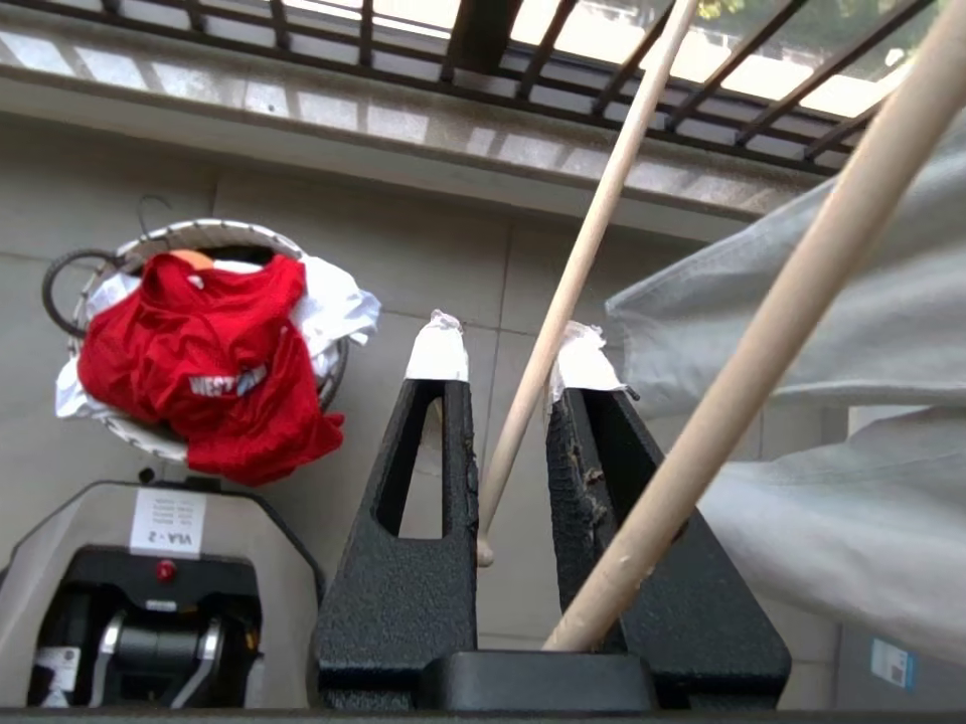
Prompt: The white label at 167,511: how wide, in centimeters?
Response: 10.0cm

